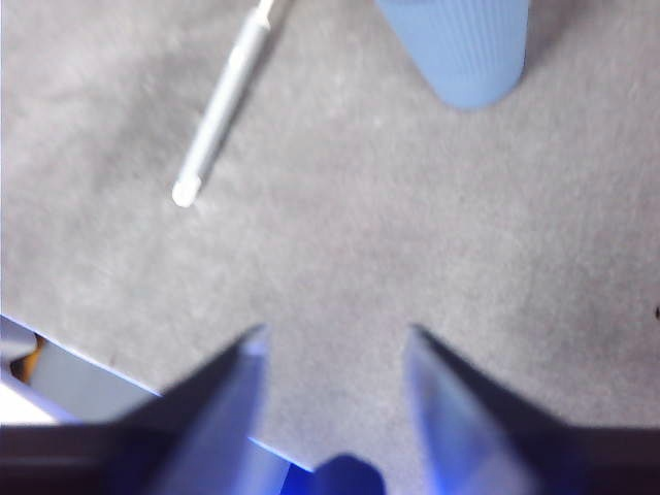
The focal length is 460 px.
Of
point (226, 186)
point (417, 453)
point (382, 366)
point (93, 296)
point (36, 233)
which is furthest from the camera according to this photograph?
point (36, 233)

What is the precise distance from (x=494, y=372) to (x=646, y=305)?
0.077 metres

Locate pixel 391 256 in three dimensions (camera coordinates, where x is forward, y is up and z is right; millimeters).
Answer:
(283, -6, 32)

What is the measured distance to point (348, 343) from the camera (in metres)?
0.276

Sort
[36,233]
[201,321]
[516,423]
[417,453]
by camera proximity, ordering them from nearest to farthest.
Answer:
[516,423] < [417,453] < [201,321] < [36,233]

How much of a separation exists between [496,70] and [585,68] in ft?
0.225

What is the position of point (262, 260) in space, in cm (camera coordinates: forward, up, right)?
(32.4, -1.0, -5.3)

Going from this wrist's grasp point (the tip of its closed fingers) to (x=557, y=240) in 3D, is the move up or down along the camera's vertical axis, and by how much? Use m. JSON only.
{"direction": "up", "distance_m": 0.029}

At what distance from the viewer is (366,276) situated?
285 mm

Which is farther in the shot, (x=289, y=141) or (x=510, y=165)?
(x=289, y=141)

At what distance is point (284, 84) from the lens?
36.9cm

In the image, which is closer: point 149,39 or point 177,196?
point 177,196

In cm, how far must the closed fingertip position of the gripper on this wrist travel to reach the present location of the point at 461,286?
14.3

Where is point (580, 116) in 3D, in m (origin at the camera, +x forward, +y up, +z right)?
(0.260, 0.073, 0.135)

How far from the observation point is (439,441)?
0.360 ft

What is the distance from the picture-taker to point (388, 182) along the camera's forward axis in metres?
0.300

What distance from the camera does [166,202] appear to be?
384 millimetres

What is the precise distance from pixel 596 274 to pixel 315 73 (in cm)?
24.3

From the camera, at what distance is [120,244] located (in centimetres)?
39.1

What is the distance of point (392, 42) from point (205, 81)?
17.4cm

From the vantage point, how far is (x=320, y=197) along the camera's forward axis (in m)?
0.320

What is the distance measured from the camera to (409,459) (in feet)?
0.794

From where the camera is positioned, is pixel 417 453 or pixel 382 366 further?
pixel 382 366

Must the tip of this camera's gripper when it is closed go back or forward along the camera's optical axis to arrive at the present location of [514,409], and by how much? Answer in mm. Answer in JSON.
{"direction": "back", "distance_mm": 48}

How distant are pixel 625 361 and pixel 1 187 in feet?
1.924

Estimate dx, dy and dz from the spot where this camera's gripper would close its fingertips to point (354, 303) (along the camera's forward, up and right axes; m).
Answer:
(0.149, -0.009, 0.010)
